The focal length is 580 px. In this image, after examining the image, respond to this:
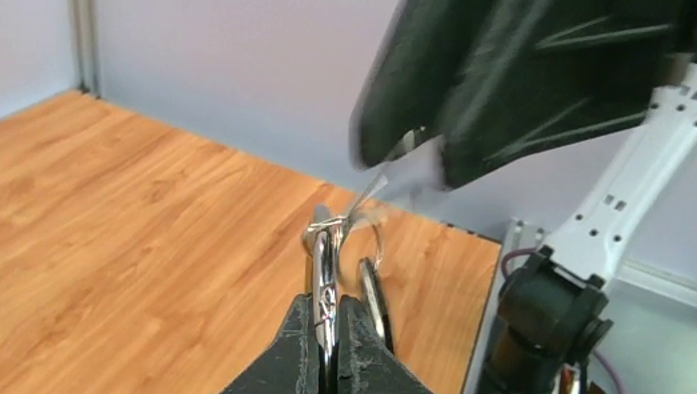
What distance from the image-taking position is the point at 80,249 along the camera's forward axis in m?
0.615

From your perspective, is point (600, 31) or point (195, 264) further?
point (195, 264)

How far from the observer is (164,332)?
1.775 ft

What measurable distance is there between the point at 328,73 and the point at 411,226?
249mm

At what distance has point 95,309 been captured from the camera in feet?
1.798

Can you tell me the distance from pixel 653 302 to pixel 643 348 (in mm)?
101

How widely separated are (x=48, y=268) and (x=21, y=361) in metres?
0.124

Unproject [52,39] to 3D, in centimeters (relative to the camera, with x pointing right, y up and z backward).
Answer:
(-45.3, 24.1, -88.5)

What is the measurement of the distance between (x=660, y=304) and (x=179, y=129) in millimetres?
712

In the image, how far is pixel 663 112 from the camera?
0.472m

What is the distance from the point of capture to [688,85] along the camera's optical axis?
0.466 meters

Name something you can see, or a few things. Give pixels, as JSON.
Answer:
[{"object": "thin silver keyring", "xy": [324, 265]}]

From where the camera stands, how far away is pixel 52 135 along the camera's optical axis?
31.39 inches

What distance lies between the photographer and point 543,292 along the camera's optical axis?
0.481 meters

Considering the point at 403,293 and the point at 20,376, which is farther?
the point at 403,293

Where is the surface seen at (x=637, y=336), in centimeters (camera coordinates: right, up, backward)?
(33.9, -16.4, -67.0)

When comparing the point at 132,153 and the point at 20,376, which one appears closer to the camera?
the point at 20,376

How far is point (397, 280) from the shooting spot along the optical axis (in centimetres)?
67.3
